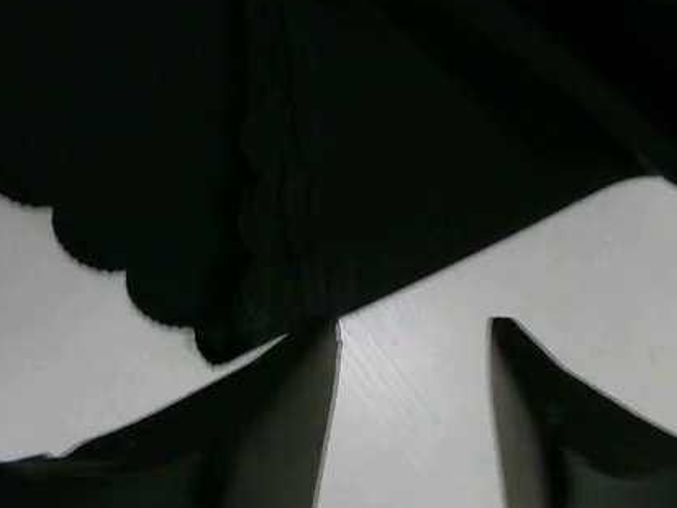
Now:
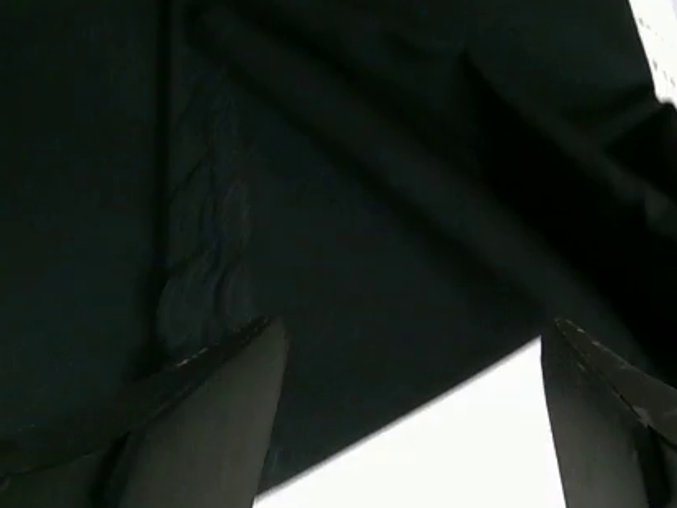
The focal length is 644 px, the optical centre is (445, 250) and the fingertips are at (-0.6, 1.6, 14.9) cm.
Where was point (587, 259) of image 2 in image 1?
[631, 78]
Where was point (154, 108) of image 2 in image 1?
out of view
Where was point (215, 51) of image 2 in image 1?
out of view
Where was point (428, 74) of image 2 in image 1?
out of view
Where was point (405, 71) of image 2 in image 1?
out of view
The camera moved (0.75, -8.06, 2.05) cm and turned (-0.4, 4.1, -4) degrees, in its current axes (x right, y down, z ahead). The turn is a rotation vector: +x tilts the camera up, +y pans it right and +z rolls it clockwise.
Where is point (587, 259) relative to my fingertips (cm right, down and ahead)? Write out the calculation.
Same point in image 1: (631, 78)
Lens distortion: small
Without the rotation = (631, 78) rotated by (0.4, -4.1, 4) degrees = (594, 88)
Disparity in y = 88 - 259 = -171 px
Pixels from centre = 88 - 250 = -162 px
Depth = (focal length * move down - pixels from centre * move ahead) / disparity = (644 * (-8.06) - (-162) * 2.05) / (-171) = (-5190.64 - (-332.1)) / (-171) = -4858.54 / (-171) = 28.4 cm
Right of the camera = (x - centre x) * depth / focal length = (587 - 445) * 28.4 / 644 = 6.3 cm
Down from the camera = (y - centre y) * depth / focal length = (259 - 250) * 28.4 / 644 = 0.4 cm
From the fingertips = (right, down, depth) - fingertips = (6.3, 0.4, 28.4) - (-0.6, 1.6, 14.9) = (6.9, -1.2, 13.5) cm
Between the fingers? no
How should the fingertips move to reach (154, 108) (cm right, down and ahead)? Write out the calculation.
Same point in image 1: out of view, so can't triangulate
Depth ≈ 23.7 cm
Right of the camera = (x - centre x) * depth / focal length = (154 - 445) * 23.7 / 644 = -10.7 cm
Down from the camera = (y - centre y) * depth / focal length = (108 - 250) * 23.7 / 644 = -5.2 cm
From the fingertips = (right, down, depth) - fingertips = (-10.7, -5.2, 23.7) - (-0.6, 1.6, 14.9) = (-10.1, -6.8, 8.8) cm
Between the fingers? no
